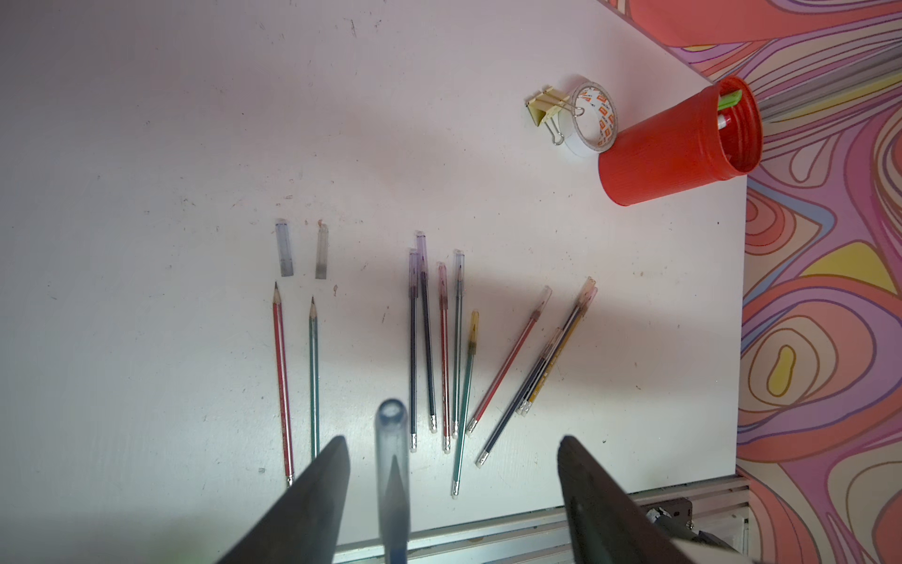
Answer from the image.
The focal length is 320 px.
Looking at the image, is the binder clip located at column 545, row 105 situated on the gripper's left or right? Right.
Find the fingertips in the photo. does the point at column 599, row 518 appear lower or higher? Lower.
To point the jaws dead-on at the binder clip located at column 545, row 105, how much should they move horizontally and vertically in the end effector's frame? 0.122 metres to the right, 0.089 metres up.
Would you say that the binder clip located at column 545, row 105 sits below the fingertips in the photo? No.
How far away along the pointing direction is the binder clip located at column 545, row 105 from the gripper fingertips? 0.403 metres.
